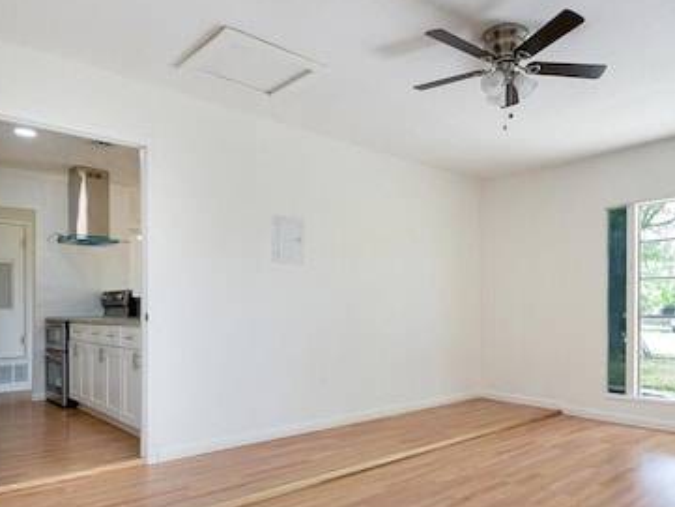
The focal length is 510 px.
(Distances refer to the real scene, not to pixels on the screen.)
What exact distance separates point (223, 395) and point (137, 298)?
8.88 ft

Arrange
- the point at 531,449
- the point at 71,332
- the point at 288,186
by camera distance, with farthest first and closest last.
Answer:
the point at 71,332 → the point at 288,186 → the point at 531,449

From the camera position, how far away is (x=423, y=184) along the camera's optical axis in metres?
5.84

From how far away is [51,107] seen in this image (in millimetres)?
3731

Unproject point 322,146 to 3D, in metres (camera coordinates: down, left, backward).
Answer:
(-0.99, 0.10, -5.01)

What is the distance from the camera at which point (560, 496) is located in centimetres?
282

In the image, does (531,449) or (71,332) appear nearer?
(531,449)

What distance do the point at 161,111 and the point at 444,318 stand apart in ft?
11.7

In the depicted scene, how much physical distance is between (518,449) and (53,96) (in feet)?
13.7

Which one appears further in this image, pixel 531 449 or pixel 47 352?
pixel 47 352

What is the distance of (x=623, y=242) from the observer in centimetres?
487

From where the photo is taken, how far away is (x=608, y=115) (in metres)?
4.01

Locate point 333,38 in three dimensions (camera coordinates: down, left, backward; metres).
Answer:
(-1.26, -0.01, -3.19)

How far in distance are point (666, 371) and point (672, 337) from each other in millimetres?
339

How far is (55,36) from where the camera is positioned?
3472 mm

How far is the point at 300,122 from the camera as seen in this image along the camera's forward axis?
4.68 metres

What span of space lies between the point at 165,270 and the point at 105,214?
286 cm

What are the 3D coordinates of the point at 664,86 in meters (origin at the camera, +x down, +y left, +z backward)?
(-1.21, -2.37, -3.46)

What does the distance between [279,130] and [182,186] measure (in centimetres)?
103

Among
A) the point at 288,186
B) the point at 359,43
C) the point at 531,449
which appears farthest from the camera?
the point at 288,186

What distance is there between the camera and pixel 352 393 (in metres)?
5.04

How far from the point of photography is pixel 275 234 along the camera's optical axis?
183 inches

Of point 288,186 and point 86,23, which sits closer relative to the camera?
point 86,23
